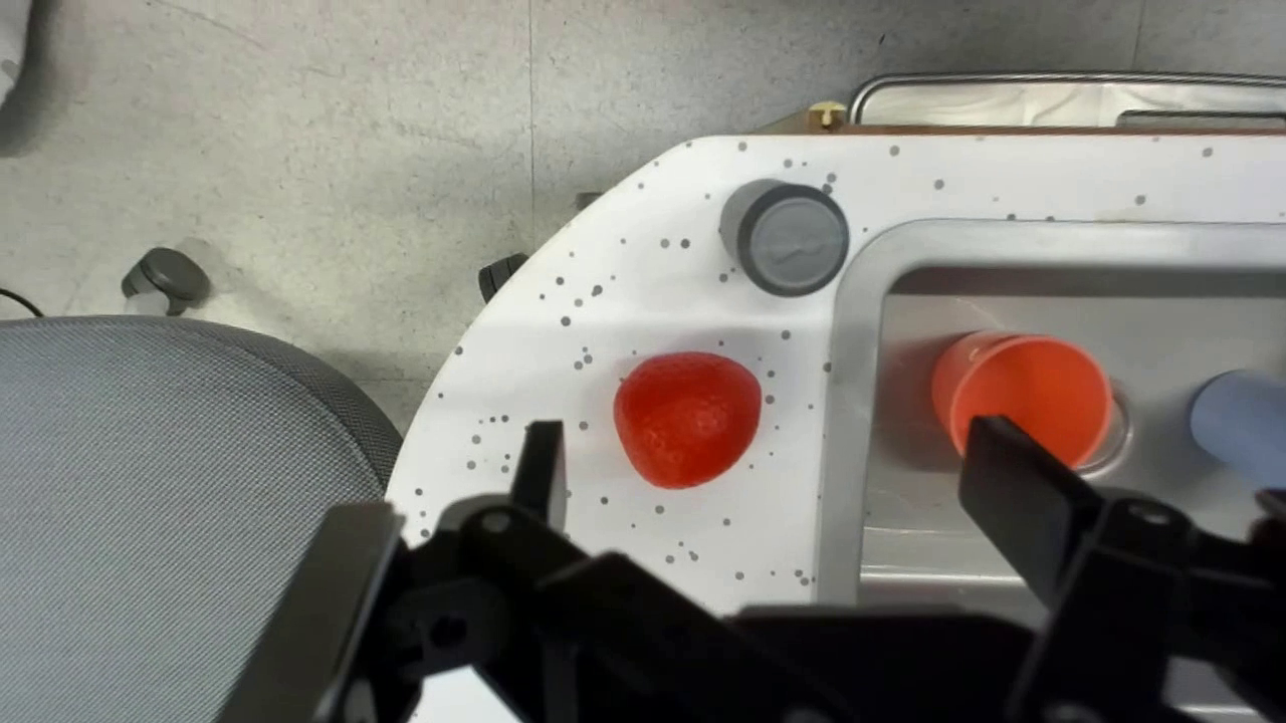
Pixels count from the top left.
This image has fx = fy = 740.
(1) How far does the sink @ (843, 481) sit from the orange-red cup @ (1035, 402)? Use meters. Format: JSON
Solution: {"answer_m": 0.102}
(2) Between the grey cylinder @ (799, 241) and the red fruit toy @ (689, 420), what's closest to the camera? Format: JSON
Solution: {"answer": "grey cylinder"}
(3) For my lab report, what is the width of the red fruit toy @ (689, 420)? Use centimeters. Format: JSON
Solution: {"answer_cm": 4.4}
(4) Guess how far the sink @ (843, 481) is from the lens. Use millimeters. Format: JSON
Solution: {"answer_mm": 245}
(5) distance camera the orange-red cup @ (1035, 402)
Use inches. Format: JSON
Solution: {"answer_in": 11.4}
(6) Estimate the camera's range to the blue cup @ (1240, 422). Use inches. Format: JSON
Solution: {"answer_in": 11.3}
